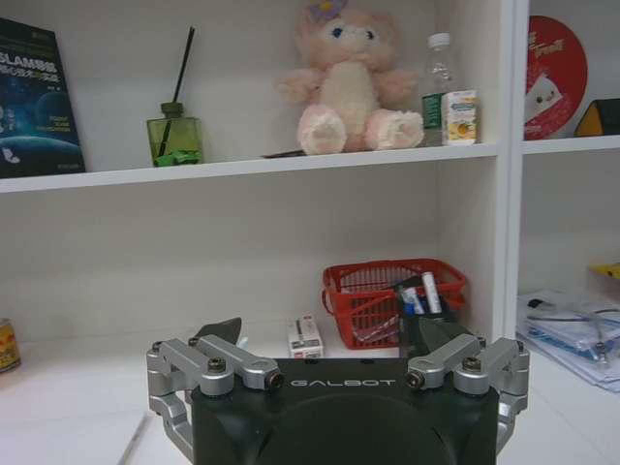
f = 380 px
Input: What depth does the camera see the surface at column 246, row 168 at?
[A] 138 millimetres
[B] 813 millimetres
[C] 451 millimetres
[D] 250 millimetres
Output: C
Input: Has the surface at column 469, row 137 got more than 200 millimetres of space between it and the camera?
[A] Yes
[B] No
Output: A
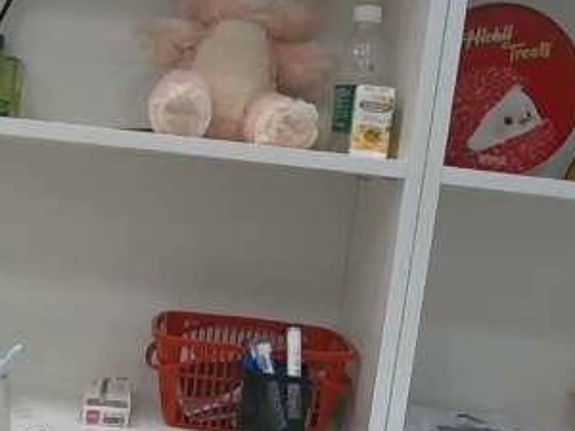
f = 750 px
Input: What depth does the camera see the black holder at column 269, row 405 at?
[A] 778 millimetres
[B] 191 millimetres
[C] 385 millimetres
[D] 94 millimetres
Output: A
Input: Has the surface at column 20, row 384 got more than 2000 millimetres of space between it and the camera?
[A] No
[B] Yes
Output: A
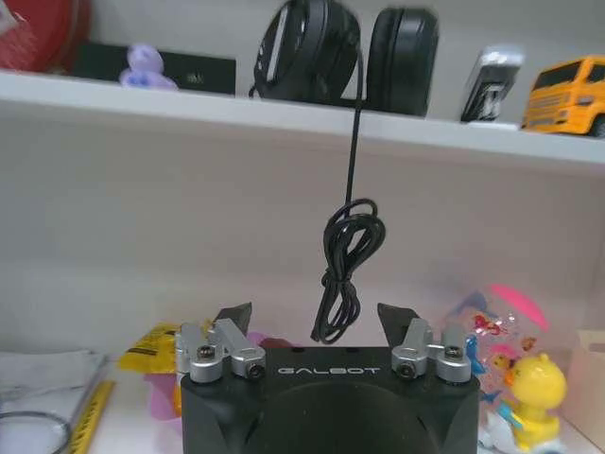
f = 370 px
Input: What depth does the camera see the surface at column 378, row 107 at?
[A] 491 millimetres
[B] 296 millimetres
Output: B
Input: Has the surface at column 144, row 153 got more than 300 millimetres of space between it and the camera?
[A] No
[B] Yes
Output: B
